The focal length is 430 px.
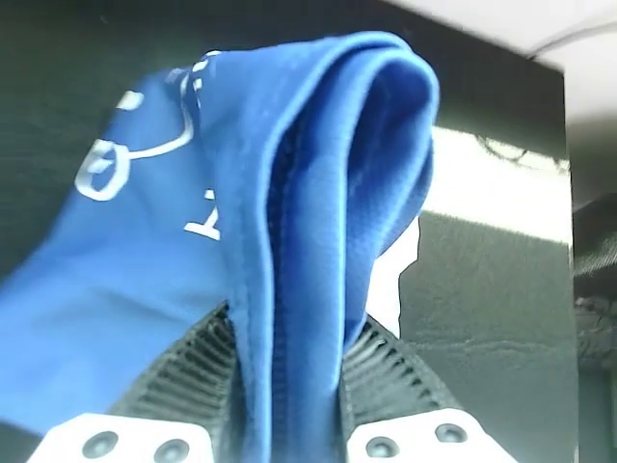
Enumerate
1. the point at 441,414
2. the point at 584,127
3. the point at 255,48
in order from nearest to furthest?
1. the point at 441,414
2. the point at 255,48
3. the point at 584,127

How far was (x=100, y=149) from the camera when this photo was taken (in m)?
0.279

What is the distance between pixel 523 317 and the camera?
0.402 metres

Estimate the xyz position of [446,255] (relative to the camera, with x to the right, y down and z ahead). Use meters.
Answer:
(0.109, 0.020, 0.374)

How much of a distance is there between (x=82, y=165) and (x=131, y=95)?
0.057 metres

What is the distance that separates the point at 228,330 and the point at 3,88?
0.260m

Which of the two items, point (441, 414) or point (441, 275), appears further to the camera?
point (441, 275)

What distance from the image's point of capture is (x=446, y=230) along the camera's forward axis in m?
0.374

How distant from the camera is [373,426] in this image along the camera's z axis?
7.8 cm

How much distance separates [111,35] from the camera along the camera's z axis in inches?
11.58

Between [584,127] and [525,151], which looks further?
[584,127]

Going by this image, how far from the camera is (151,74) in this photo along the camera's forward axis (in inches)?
11.83

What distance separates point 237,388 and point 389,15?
1.226ft

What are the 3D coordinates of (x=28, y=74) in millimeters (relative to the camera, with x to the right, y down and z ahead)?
(-183, -98, 272)

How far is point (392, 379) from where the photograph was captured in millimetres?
91

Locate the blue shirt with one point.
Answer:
(289, 211)

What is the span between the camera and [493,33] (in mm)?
417

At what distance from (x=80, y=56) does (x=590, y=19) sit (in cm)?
41.8
